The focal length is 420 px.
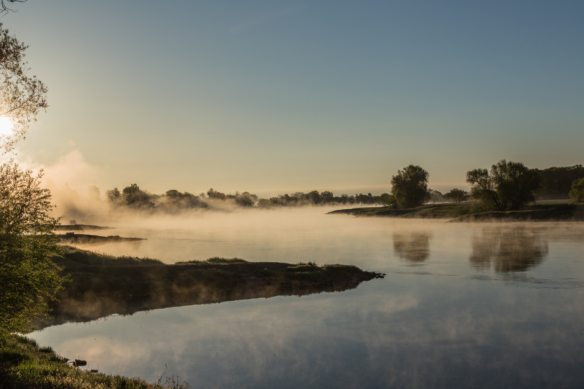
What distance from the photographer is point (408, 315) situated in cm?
2742

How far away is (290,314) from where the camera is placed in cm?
2862

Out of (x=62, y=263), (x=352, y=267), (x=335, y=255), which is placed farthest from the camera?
(x=335, y=255)

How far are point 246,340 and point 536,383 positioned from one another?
13793 mm

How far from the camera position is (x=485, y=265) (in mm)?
49530

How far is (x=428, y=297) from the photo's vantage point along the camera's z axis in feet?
107

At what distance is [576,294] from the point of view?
32538mm

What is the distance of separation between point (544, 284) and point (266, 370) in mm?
29914

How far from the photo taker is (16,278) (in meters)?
16.3

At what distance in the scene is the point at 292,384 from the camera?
17010mm

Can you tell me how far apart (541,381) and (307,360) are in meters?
9.78

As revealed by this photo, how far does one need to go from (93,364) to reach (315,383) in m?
10.2

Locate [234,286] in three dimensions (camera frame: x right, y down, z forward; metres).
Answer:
(-5.24, 8.38, 37.91)

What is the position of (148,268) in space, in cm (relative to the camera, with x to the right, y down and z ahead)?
(-1329, 688, 3893)

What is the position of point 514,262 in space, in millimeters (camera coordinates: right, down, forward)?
(27596, 8446, 51189)

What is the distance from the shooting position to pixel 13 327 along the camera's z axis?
55.4 feet

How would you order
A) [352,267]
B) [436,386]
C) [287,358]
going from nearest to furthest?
1. [436,386]
2. [287,358]
3. [352,267]

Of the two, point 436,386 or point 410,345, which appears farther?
point 410,345

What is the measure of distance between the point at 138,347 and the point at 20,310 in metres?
6.80

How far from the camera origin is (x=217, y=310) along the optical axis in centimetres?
3071

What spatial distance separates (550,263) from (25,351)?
172 feet

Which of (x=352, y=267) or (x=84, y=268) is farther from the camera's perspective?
(x=352, y=267)
